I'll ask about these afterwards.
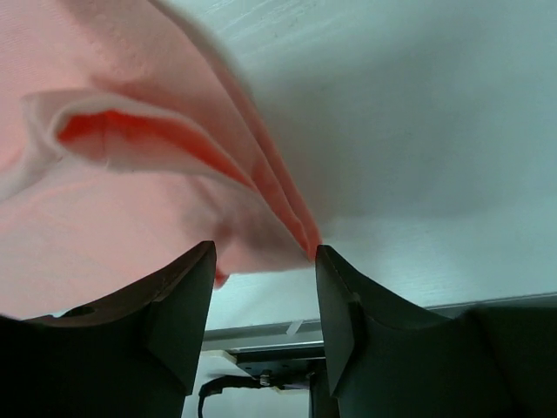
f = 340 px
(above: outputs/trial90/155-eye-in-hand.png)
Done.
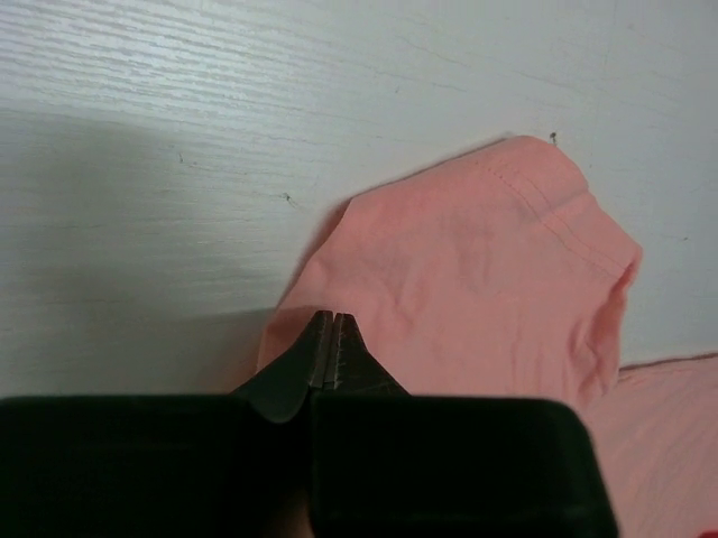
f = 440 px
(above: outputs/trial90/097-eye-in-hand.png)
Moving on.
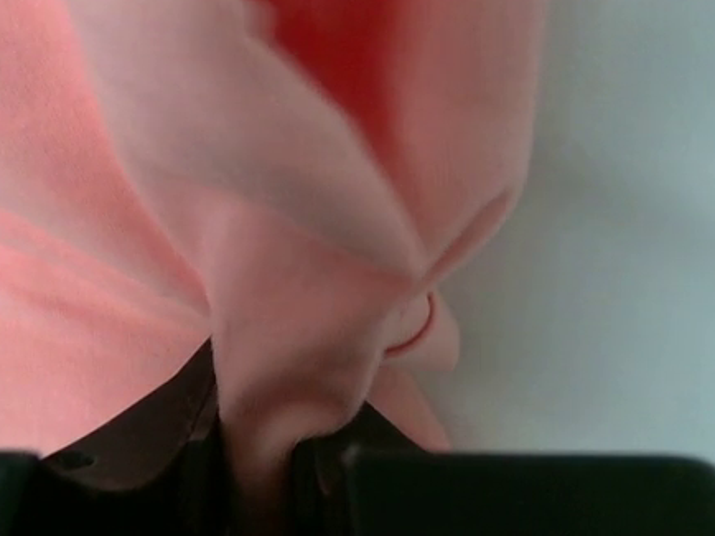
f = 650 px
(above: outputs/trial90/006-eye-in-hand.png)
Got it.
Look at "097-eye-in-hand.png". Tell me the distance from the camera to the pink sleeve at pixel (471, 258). 18.3 cm
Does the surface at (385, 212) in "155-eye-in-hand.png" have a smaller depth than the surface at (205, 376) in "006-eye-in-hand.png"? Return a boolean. False
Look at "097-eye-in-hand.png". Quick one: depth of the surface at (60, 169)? 10.8 cm
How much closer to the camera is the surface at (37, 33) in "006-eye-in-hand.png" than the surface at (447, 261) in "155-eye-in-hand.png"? 6.3 cm
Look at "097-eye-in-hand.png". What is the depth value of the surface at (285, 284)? 14.8 cm
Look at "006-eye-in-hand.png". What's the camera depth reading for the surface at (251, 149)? 11.7 cm
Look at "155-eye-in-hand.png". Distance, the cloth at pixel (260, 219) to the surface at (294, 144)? 3.8 cm
